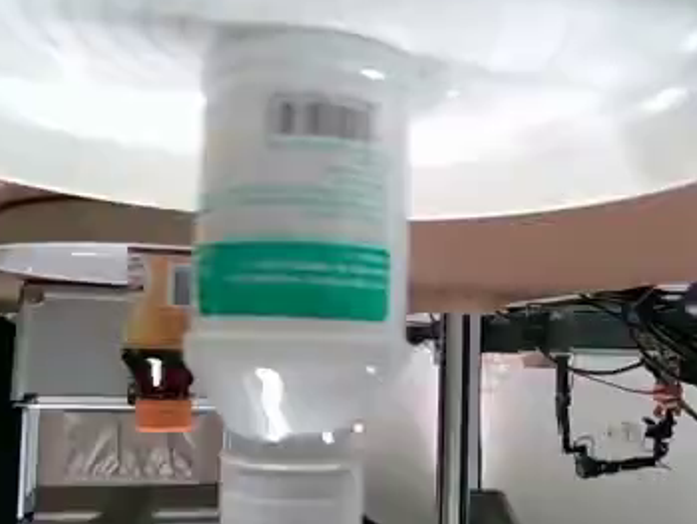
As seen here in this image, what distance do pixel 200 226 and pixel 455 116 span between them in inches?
2.60

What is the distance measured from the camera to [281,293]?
13.9cm

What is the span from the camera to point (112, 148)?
7.77 inches

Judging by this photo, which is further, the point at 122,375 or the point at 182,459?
the point at 182,459

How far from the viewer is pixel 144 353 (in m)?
0.380

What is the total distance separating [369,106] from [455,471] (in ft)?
2.714

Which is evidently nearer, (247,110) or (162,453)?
(247,110)

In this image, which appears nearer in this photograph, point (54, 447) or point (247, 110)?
point (247, 110)

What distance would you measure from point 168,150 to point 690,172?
127 millimetres

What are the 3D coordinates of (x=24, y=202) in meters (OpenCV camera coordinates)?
(-0.141, -0.026, 0.337)

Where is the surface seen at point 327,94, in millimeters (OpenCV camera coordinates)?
(-4, -30, 141)

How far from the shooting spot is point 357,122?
14.4 cm

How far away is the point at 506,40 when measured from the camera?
139 mm

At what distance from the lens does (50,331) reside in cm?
74.7

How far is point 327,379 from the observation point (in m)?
0.142

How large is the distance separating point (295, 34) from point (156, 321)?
0.860 ft

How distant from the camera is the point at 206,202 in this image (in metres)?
0.147
